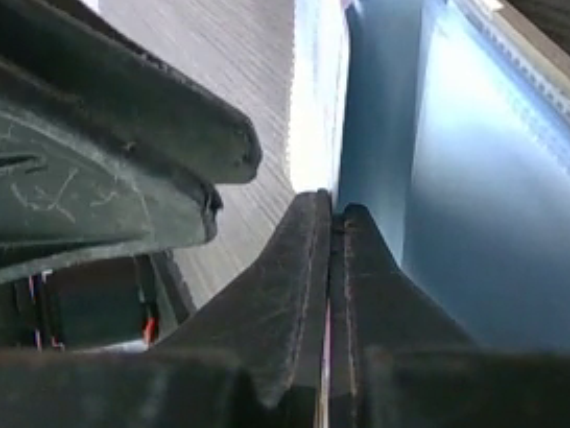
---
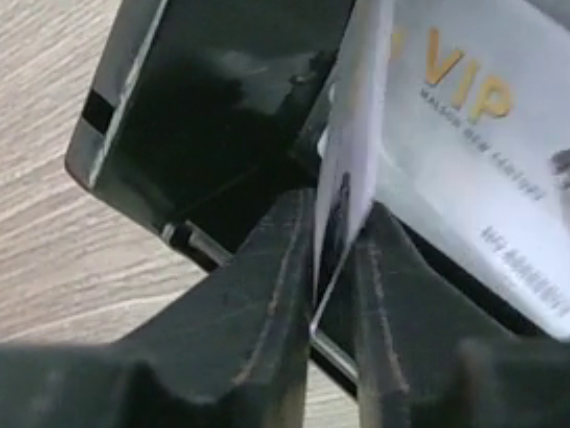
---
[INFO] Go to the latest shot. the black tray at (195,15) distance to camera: 14.3 cm
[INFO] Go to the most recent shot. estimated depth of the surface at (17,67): 28.4 cm
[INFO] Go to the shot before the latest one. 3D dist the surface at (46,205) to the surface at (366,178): 7.2 cm
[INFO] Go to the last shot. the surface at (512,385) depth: 4.1 cm
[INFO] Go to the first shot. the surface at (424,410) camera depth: 3.4 cm
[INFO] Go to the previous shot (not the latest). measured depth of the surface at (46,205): 17.4 cm
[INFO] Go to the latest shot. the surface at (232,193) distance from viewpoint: 19.8 cm
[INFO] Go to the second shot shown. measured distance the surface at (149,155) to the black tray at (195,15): 3.2 cm
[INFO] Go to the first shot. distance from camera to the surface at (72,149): 16.4 cm
